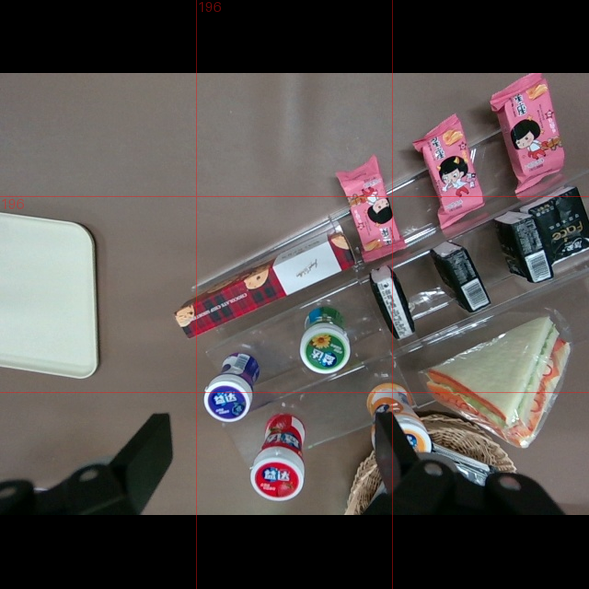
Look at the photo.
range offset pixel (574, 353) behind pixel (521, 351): 203 millimetres.
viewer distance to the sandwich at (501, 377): 328 millimetres.
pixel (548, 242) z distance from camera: 388 millimetres.
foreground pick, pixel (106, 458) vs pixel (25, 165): Pixel (25, 165).
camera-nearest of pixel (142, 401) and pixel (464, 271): Pixel (464, 271).
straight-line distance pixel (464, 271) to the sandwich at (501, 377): 115 millimetres.
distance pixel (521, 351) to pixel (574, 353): 296 millimetres.
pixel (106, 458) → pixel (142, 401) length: 153 millimetres.
